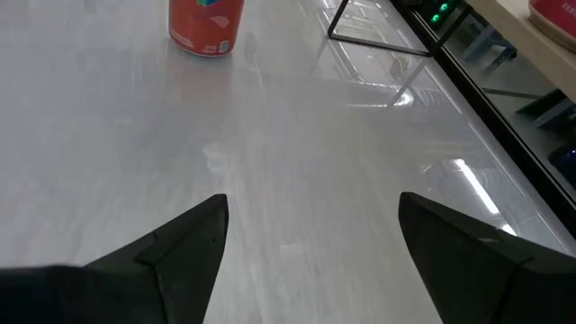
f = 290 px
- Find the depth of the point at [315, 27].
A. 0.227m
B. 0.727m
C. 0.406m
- C
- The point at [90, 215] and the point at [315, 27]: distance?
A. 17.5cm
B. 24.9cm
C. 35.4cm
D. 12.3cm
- C
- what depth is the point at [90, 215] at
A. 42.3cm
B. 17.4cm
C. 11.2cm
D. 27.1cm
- B
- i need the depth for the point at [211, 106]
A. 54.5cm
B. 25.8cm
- B
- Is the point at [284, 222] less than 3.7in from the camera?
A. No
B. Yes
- A
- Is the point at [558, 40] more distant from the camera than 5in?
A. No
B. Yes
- B
